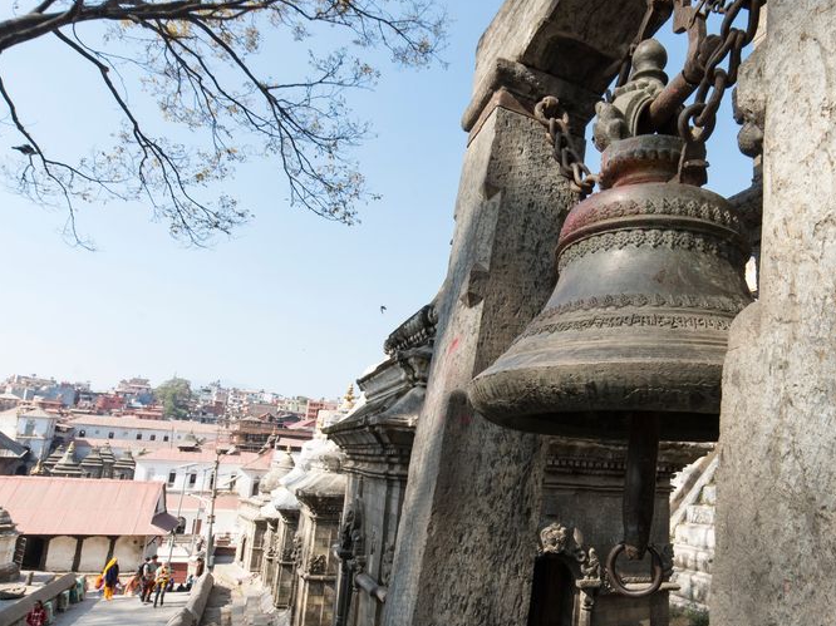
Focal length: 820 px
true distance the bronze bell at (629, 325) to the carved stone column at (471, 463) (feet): 2.6
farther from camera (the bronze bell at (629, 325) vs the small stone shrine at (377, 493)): small stone shrine
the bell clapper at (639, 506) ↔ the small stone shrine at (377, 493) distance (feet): 9.8
